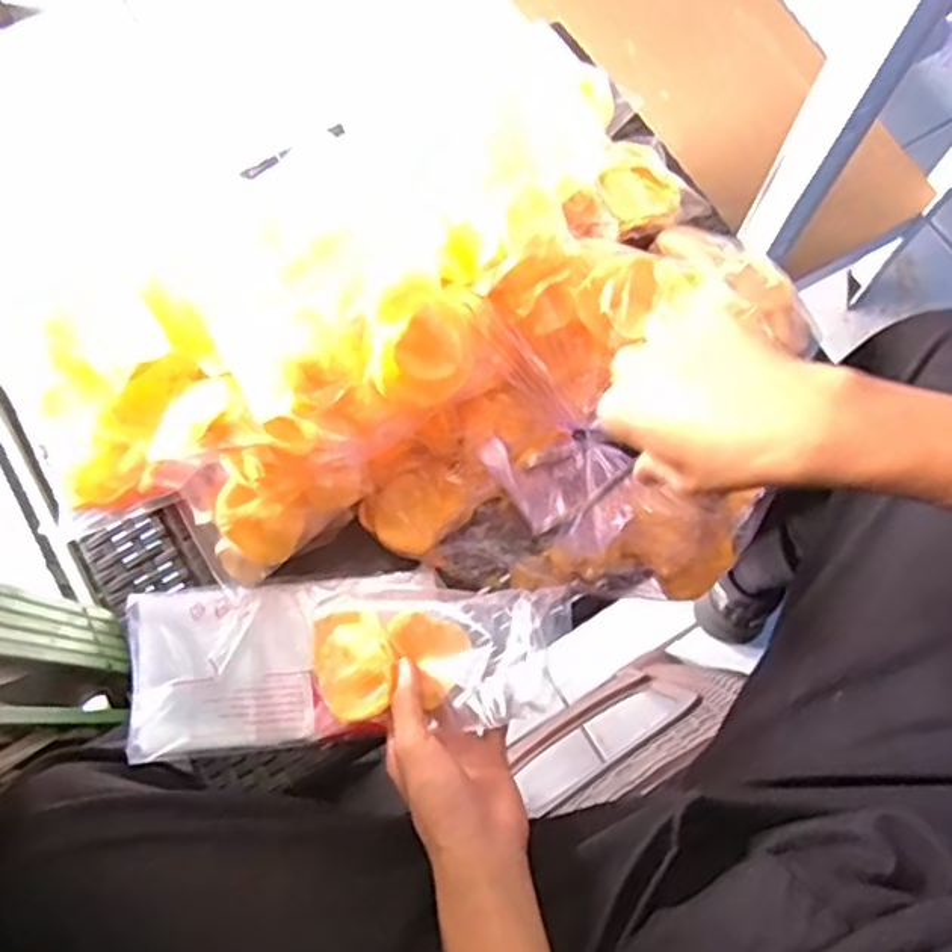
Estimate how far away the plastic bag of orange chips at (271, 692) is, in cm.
53.0
